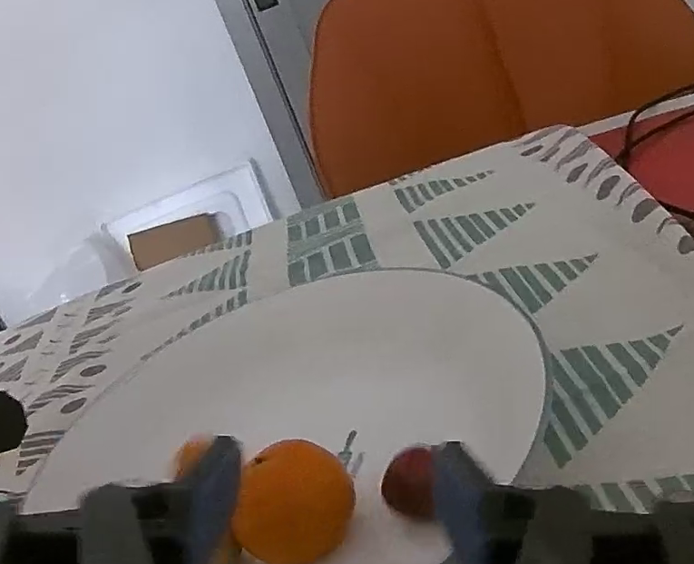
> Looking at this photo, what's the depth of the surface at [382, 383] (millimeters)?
279 mm.
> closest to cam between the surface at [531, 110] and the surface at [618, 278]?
The surface at [618, 278].
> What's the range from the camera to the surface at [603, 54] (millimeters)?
717 mm.
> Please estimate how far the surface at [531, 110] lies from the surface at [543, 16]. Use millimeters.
115 mm.
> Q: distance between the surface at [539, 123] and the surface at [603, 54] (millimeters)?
116 mm.
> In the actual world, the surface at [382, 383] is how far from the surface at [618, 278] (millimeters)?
120 mm.
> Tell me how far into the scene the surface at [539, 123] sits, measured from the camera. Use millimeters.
763 mm.
